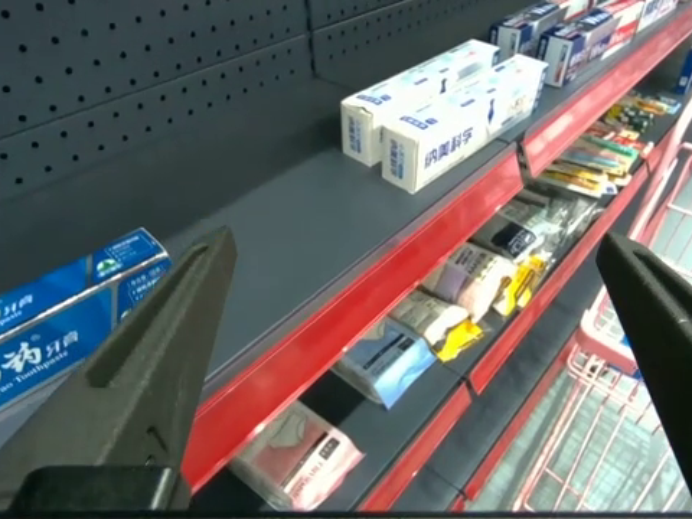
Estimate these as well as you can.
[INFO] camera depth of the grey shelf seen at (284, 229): 378 millimetres.
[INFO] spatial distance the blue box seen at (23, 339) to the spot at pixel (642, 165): 1308 millimetres.
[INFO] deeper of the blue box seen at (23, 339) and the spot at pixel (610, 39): The spot at pixel (610, 39).
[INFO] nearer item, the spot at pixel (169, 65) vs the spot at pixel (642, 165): The spot at pixel (169, 65).
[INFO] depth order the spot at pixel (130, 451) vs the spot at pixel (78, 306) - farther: The spot at pixel (78, 306).
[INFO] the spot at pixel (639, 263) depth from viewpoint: 108 millimetres.
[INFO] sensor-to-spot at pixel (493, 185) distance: 439 millimetres.
